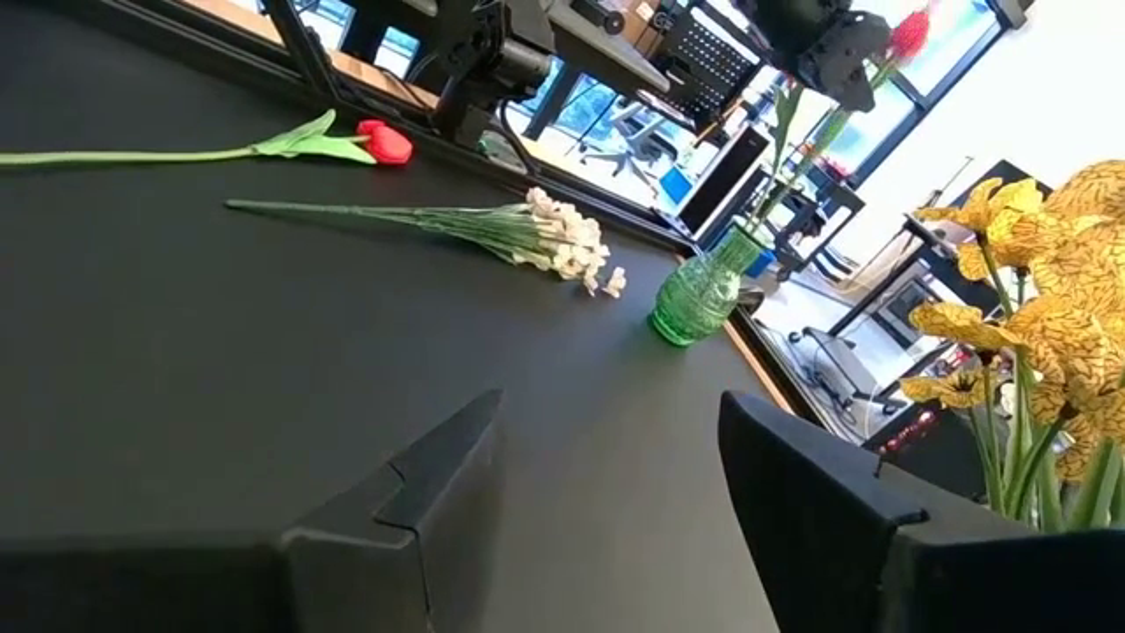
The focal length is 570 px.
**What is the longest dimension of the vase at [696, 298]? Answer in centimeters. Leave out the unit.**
13.1

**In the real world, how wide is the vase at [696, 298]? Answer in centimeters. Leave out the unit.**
6.7

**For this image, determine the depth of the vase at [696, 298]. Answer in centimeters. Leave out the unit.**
57.0

